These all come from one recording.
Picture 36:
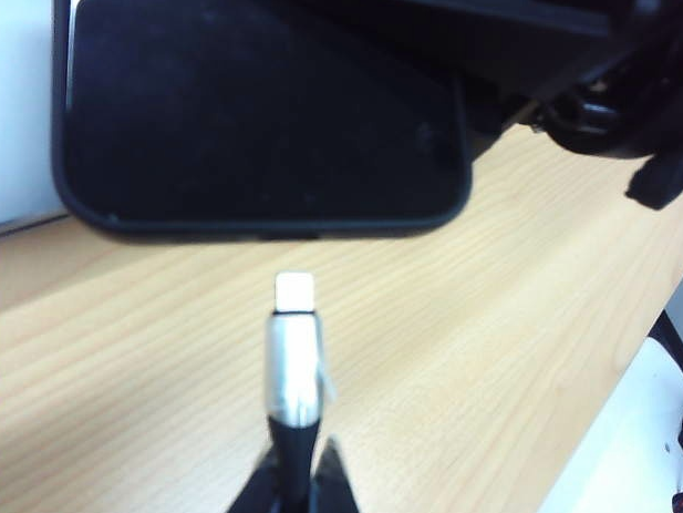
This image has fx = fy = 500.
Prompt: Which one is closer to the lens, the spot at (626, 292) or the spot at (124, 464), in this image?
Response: The spot at (124, 464).

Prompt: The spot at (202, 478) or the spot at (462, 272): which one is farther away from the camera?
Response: The spot at (462, 272).

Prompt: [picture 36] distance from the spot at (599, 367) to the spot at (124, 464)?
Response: 10.9 inches.

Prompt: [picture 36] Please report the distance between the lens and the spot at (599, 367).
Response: 12.3 inches.

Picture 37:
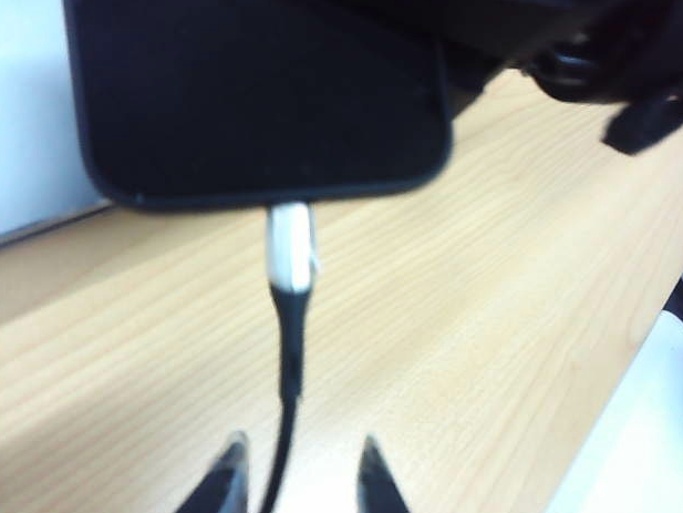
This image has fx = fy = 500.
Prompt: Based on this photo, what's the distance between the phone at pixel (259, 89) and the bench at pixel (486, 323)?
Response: 7.3 inches.

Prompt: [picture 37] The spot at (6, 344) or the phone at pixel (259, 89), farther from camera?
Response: The spot at (6, 344).

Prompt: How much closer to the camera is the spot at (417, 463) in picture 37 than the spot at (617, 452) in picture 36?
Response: 3.5 inches.

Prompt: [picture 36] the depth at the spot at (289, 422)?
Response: 3.3 inches.

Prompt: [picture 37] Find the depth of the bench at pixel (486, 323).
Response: 10.0 inches.

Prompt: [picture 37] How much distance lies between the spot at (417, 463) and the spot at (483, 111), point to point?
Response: 8.9 inches.

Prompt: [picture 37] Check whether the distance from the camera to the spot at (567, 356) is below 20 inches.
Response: Yes.

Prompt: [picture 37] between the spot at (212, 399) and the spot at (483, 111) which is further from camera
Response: The spot at (483, 111).

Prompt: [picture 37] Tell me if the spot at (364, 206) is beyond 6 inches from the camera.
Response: Yes.

